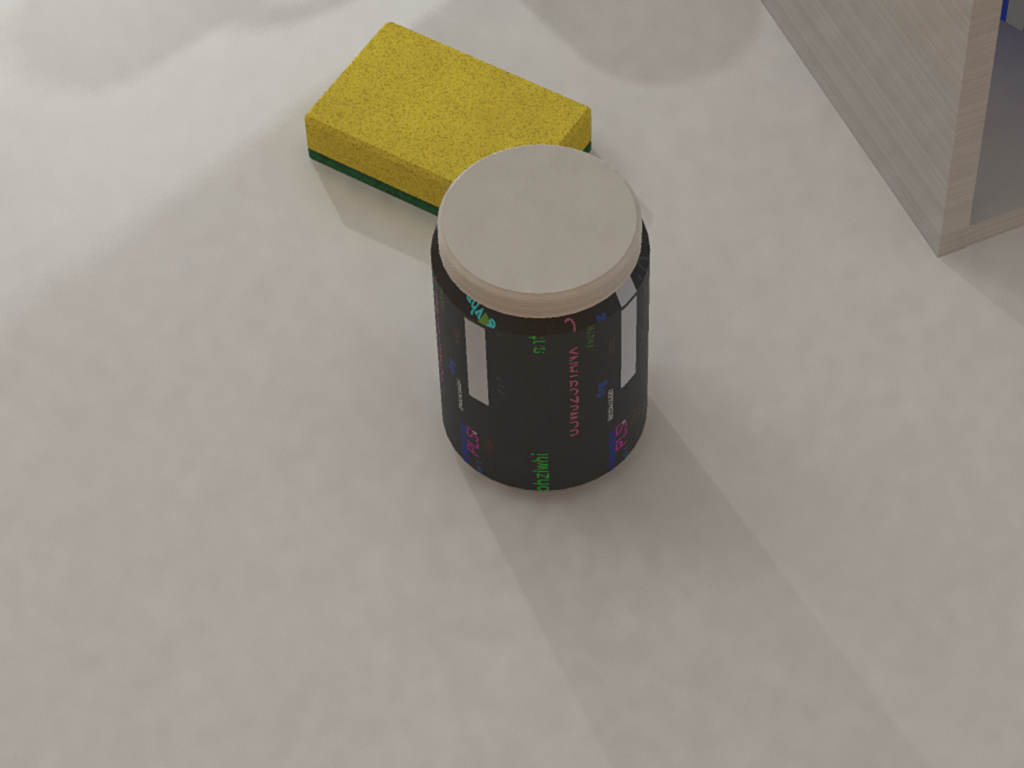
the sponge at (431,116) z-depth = 1.38 m
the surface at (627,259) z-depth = 1.19 m
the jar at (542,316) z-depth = 1.19 m
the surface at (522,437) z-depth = 1.25 m
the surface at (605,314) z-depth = 1.20 m
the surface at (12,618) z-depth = 1.25 m
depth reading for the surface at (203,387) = 1.32 m
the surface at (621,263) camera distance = 1.19 m
